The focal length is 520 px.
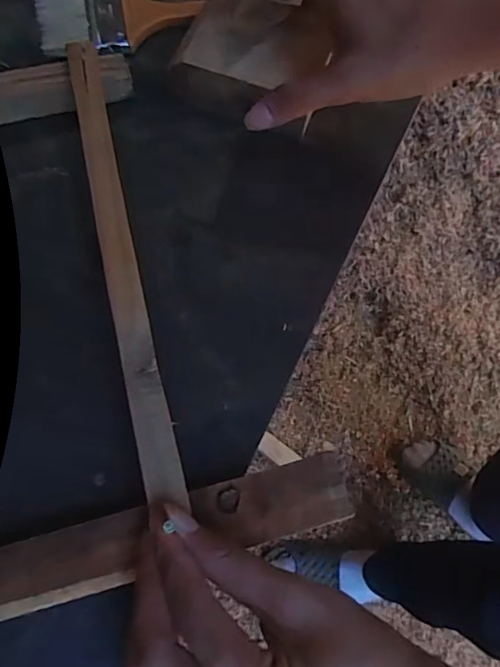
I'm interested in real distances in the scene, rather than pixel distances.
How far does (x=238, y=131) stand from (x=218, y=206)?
0.068 meters

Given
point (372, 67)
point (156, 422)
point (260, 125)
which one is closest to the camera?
point (156, 422)

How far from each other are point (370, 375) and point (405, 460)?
0.595ft

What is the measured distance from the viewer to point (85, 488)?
28.4cm

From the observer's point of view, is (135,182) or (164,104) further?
(164,104)

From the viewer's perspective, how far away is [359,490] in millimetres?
1012

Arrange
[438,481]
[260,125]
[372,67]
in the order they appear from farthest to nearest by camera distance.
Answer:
[438,481], [260,125], [372,67]

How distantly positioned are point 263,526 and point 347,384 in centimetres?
83.3

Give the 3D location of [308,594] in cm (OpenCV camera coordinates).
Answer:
(2.6, 11.5, 22.8)

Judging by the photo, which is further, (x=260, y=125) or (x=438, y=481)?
(x=438, y=481)

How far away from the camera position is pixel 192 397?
0.998 ft

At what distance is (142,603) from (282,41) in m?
0.368

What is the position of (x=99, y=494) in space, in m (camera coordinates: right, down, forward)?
(-0.082, 0.088, 0.282)

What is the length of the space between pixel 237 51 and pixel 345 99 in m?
0.103

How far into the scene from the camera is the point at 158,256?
0.341 m

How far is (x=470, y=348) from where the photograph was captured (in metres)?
1.053

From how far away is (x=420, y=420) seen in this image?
3.474 feet

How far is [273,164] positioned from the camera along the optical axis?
37.7cm

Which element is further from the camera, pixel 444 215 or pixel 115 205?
pixel 444 215

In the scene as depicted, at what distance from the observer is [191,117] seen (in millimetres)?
394

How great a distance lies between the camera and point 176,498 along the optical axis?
0.841 ft

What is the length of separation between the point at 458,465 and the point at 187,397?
2.764 feet

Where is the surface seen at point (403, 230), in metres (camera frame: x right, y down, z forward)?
(0.321, -0.215, 1.082)
